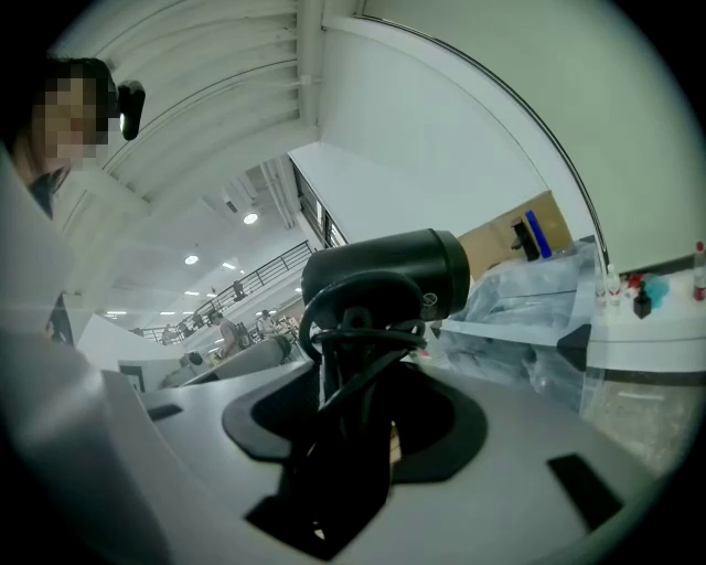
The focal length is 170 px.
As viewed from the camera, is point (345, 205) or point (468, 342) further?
point (345, 205)

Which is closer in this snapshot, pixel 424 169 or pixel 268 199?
pixel 424 169

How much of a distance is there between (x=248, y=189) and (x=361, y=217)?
14.756 ft

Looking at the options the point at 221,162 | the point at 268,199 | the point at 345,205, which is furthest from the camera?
the point at 268,199

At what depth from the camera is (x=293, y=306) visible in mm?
5778

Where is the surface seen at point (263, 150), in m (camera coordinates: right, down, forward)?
(-0.874, -1.270, 1.266)

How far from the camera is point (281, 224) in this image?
235.86 inches

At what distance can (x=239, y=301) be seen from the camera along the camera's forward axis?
19.209 feet

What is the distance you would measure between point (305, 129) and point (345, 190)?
78.0 centimetres

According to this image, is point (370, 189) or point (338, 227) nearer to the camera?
point (370, 189)

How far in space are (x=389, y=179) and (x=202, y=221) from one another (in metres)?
6.237

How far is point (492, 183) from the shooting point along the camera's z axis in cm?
53.3

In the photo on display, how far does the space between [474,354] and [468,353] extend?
2.8cm

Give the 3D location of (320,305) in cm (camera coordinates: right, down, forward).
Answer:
(-2.1, 1.5, 10.4)

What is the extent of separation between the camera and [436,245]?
11.2cm

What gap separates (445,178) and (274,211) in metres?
6.239

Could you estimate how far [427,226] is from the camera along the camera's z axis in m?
1.037

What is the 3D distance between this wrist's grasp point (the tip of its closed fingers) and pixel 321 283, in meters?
0.055

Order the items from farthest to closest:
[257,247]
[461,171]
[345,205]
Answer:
[257,247], [345,205], [461,171]

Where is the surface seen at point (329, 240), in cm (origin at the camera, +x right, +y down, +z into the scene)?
(-69.2, -119.9, 477.9)

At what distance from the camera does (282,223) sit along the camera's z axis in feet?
19.677

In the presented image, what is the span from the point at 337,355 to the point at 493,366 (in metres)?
0.512

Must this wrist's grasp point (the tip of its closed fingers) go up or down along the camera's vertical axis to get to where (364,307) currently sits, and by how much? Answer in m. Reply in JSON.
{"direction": "up", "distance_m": 0.036}

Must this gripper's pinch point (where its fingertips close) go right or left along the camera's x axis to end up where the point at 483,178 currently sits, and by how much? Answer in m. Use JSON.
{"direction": "right", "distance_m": 0.582}

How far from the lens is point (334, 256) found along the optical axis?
4.76 inches

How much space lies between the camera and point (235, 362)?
0.104 m

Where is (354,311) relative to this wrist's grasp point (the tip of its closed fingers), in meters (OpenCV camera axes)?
(0.008, -0.034, -0.002)
